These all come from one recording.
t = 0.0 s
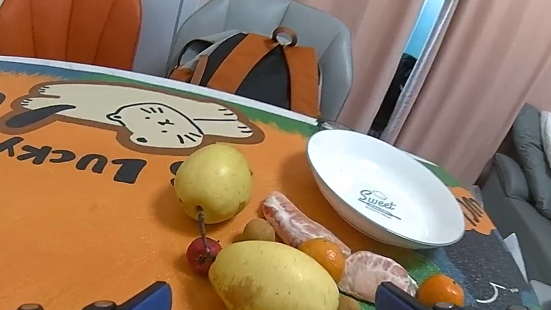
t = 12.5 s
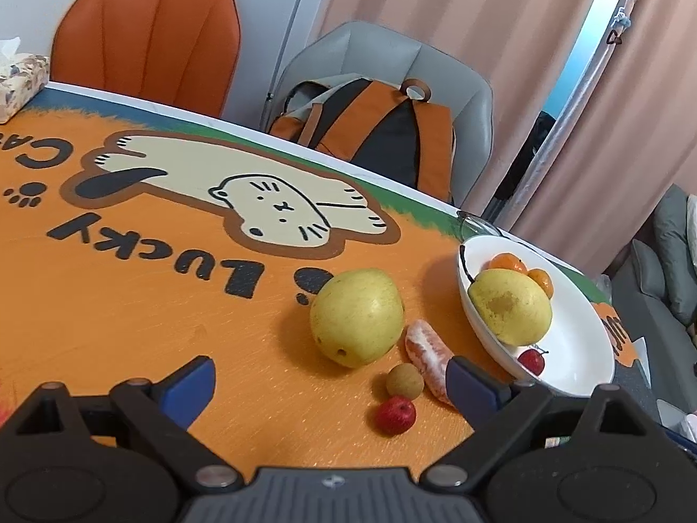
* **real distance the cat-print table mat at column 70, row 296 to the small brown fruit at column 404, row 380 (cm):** 23
